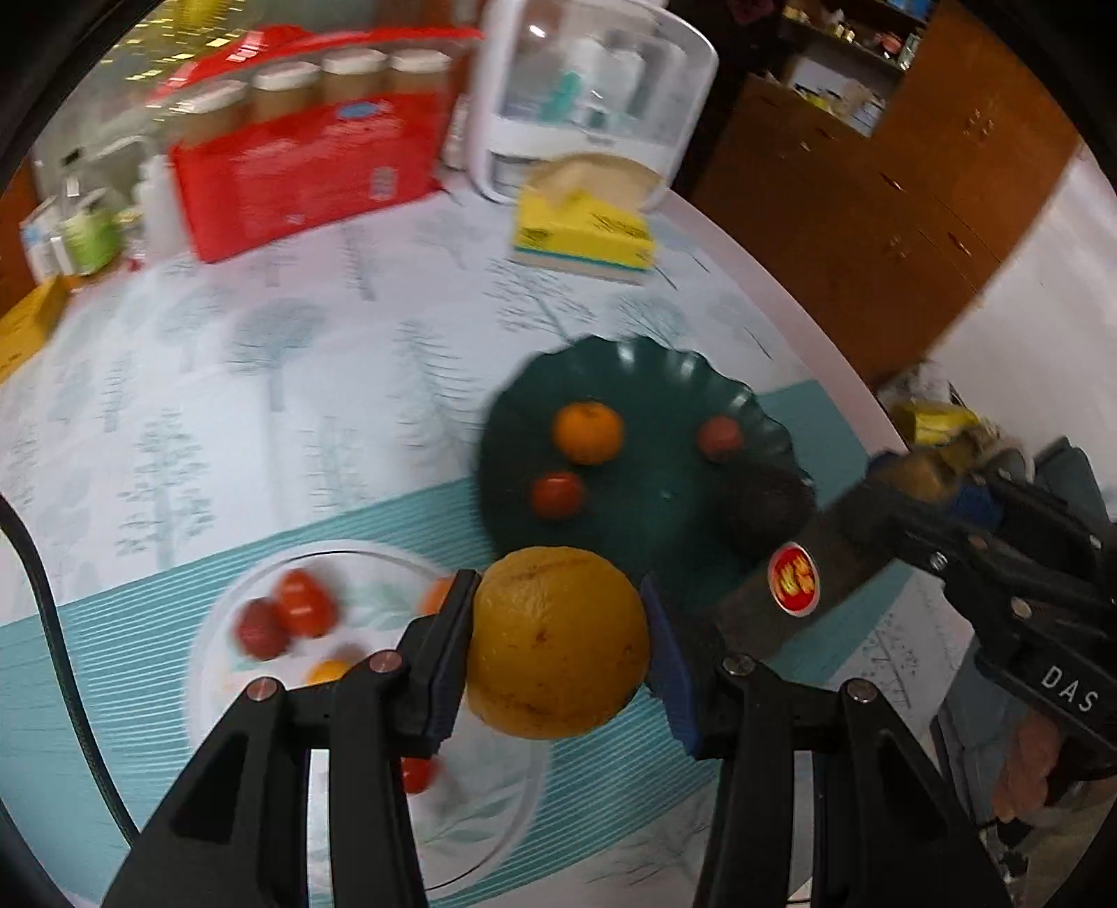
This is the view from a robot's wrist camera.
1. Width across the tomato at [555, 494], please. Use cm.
Something like 3 cm.
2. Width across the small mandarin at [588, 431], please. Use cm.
Something like 4 cm.
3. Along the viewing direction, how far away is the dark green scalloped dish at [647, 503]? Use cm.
Around 26 cm.
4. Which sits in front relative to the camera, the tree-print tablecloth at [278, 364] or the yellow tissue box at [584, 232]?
The tree-print tablecloth, it seems.
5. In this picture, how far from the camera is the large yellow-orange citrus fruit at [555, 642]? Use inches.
Somewhere near 3 in.
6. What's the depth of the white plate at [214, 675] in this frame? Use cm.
Estimated at 16 cm.
